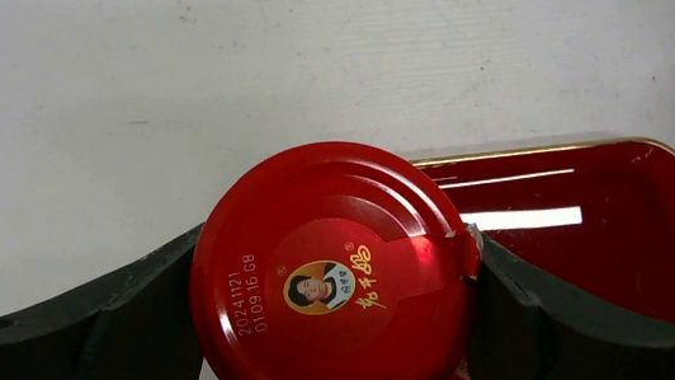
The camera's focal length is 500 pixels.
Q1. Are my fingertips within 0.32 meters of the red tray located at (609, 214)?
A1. Yep

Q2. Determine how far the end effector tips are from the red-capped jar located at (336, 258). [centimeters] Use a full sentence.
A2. Right now, the red-capped jar located at (336, 258) is 4.0 centimeters from the gripper tips.

